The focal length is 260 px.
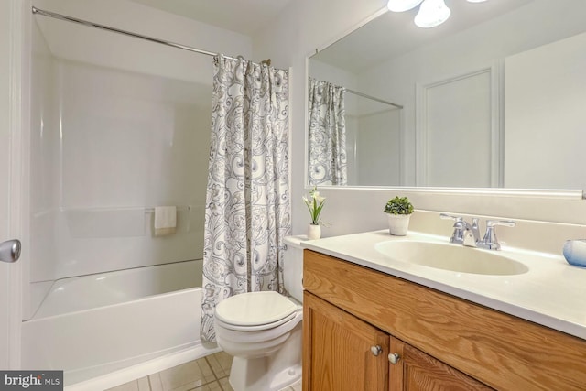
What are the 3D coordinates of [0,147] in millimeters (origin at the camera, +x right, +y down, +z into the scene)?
(-867, -141, 760)

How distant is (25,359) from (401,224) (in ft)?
6.16

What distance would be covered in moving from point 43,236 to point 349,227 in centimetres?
191

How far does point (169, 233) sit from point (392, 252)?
2.00 metres

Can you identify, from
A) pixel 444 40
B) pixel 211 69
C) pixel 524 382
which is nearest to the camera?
pixel 524 382

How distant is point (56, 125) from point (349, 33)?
2.16 m

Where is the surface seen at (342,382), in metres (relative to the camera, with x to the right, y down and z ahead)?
(0.16, 0.58, 0.80)

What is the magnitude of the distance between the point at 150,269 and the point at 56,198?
2.86 feet

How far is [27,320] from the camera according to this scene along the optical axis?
1269 millimetres

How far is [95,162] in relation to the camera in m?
2.07

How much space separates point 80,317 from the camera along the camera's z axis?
1359 millimetres

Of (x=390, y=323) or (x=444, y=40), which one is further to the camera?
(x=444, y=40)

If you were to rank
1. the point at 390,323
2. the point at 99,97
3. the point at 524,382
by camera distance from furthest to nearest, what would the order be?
the point at 99,97 > the point at 390,323 > the point at 524,382

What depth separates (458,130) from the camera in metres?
1.06

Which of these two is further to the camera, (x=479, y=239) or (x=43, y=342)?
(x=43, y=342)

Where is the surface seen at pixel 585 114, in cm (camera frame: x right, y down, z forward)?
(87, -24, 76)

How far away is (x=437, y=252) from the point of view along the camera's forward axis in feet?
3.08

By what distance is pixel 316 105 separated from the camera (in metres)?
1.73

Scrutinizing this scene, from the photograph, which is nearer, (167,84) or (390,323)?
(390,323)

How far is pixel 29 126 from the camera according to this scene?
4.28 feet

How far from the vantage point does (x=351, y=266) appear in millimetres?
774

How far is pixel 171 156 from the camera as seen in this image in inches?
93.2

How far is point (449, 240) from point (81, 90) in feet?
8.71
